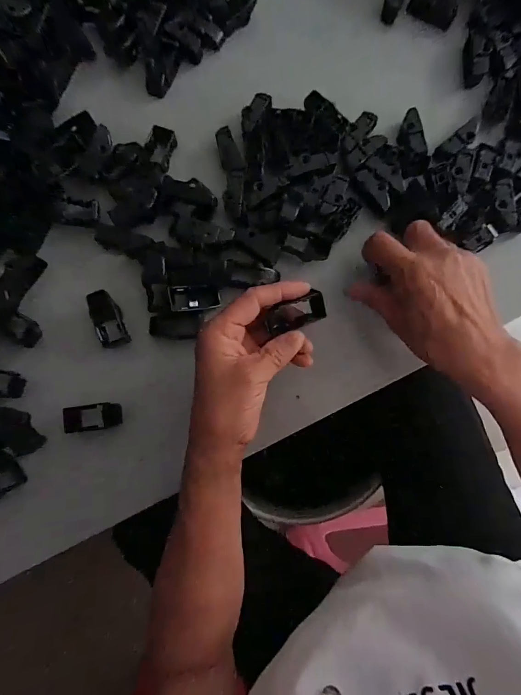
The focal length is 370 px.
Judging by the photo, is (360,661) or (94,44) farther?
(94,44)

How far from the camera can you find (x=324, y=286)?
33.9cm

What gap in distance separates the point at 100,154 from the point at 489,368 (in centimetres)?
37.0

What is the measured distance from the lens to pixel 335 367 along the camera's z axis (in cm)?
33.5

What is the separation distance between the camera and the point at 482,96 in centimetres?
34.6

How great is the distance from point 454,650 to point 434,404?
329 millimetres

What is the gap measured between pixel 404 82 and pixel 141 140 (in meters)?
0.264

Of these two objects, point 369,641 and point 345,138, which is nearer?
point 369,641

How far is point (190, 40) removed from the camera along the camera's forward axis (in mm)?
352

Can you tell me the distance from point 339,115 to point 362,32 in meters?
0.110

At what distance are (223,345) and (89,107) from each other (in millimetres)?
275

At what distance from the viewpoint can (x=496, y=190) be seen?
1.077 ft

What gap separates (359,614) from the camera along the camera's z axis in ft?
0.801

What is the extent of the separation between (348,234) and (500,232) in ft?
0.444

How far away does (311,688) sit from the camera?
212mm

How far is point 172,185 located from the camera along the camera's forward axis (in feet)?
1.104

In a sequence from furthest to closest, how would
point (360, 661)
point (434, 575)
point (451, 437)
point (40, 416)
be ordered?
1. point (451, 437)
2. point (40, 416)
3. point (434, 575)
4. point (360, 661)

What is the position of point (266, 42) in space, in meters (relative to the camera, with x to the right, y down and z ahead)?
(0.006, -0.301, 0.360)

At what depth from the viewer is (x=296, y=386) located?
330mm

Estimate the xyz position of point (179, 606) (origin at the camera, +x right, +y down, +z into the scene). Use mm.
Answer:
(-62, 197, 278)

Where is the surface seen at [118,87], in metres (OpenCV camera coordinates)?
(-0.135, -0.248, 0.348)

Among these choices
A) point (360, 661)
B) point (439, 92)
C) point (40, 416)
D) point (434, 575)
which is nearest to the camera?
point (360, 661)

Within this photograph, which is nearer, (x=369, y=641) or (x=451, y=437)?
(x=369, y=641)
